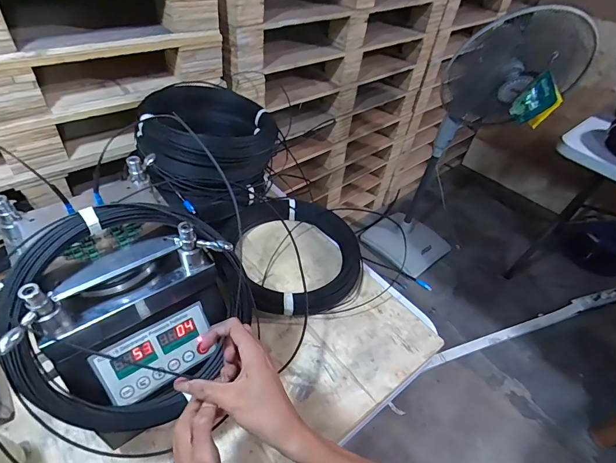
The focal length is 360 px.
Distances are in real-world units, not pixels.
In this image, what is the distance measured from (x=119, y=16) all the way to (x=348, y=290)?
93.1 centimetres

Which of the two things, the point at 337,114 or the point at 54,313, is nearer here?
the point at 54,313

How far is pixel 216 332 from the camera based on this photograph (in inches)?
15.48

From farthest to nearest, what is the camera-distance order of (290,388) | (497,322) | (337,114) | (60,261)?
1. (497,322)
2. (337,114)
3. (290,388)
4. (60,261)

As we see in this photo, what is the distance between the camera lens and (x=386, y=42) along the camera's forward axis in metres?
1.56

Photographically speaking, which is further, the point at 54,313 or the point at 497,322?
the point at 497,322

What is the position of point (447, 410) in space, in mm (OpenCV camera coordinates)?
(543, 700, 1403)

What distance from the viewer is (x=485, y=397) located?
1465 mm

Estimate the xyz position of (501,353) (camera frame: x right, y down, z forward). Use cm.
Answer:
(86.3, 55.1, 163.7)

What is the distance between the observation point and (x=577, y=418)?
4.853ft

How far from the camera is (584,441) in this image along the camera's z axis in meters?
1.42

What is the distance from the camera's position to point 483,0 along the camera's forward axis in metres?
1.91

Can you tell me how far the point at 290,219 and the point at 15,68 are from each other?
2.154 ft

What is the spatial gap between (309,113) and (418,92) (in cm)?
70.7

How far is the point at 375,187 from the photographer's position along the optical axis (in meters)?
2.16

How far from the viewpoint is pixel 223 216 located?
82.4cm

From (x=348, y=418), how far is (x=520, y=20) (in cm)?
139.4

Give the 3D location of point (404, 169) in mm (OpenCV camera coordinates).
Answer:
(565, -358, 2185)

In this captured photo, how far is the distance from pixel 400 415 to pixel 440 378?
9.44 inches

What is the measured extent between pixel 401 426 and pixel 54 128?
145.5 cm

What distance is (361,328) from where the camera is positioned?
0.71 m

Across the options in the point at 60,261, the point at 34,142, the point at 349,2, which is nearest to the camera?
the point at 60,261

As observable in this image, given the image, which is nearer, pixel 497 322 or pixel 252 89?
pixel 252 89
